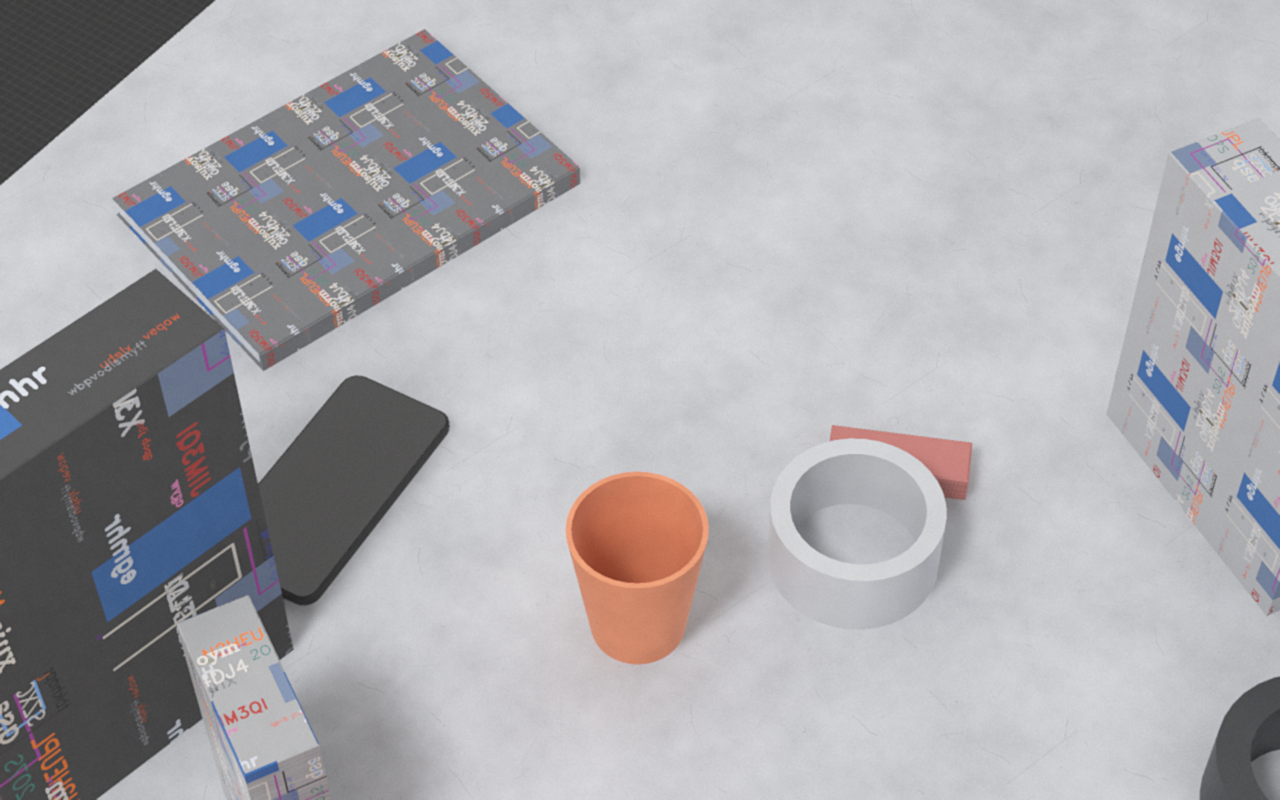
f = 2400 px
Query: how far away is the phone at (x=343, y=480) from the box at (x=250, y=708)
Result: Roughly 0.29 m
Query: Between the roll of tape at (x=865, y=485) and the book at (x=345, y=196), what's the distance?
Result: Roughly 0.39 m
Query: how wide would u say the roll of tape at (x=865, y=485) is
Result: Roughly 0.10 m
